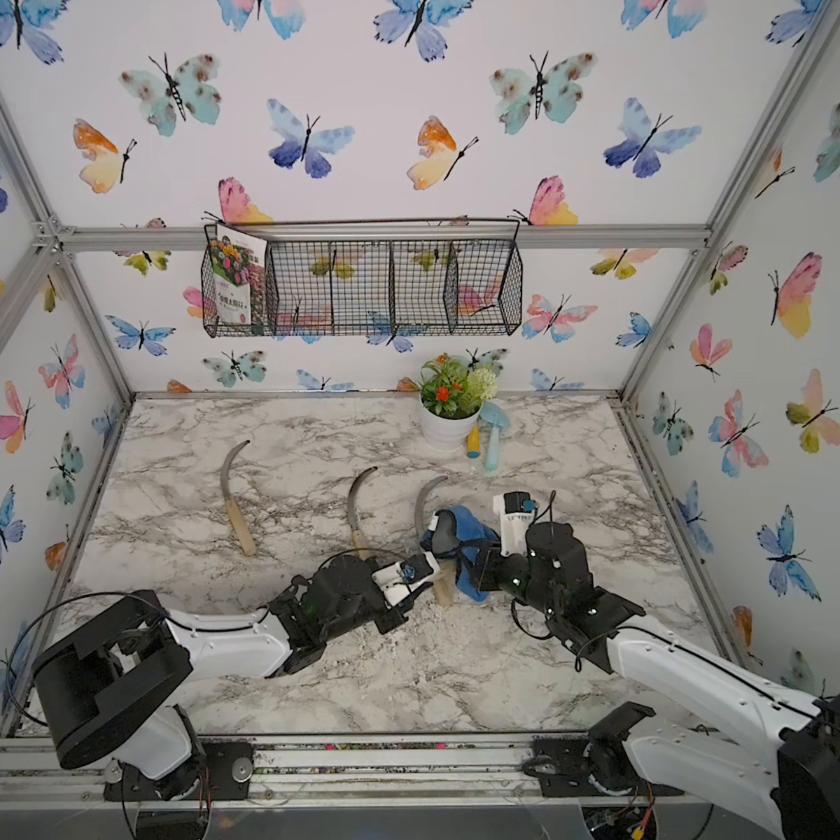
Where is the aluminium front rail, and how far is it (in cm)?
(8, 771), 76.0 cm
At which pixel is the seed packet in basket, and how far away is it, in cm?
(234, 256), 89.4 cm
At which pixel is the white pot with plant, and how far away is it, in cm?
(452, 397), 102.7 cm
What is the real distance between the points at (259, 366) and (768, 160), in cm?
99.1
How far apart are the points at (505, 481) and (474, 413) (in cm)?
15.7
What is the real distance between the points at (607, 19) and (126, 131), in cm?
72.7
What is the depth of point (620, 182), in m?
0.90
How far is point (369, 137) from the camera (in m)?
0.85
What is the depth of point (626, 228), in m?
0.96
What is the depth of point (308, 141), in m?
0.85
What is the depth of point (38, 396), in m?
0.96
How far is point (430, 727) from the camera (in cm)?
79.2
